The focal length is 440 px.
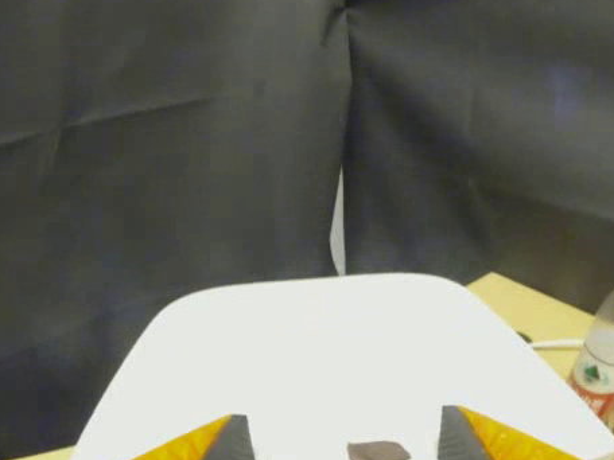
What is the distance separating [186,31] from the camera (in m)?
0.48

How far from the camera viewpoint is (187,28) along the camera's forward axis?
480mm

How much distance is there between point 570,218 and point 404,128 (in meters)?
0.28

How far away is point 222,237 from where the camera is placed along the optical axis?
59.8 cm

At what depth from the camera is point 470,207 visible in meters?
0.55

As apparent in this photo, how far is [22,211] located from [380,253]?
0.57 m

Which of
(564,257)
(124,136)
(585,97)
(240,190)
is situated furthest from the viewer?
(240,190)

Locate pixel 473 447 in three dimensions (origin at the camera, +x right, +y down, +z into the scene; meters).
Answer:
(0.050, 0.076, 0.110)

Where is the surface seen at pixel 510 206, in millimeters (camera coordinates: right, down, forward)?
(252, -34, 489)

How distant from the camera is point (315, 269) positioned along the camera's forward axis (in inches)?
26.69

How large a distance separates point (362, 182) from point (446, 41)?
0.31 meters

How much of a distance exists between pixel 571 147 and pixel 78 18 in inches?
23.72

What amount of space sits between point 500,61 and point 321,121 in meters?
0.27

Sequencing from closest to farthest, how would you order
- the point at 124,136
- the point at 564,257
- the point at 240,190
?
the point at 564,257
the point at 124,136
the point at 240,190

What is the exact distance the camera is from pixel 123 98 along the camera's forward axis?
48.2cm

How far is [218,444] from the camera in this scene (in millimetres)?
120

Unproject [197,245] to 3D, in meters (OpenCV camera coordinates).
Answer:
(-0.154, 0.024, 0.587)

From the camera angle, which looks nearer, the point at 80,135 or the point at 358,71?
the point at 80,135

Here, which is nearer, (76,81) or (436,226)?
(76,81)

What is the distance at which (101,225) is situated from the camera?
1.709 feet

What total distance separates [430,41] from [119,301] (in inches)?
23.07

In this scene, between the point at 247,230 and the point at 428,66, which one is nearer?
the point at 428,66

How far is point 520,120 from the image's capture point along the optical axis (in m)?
0.44
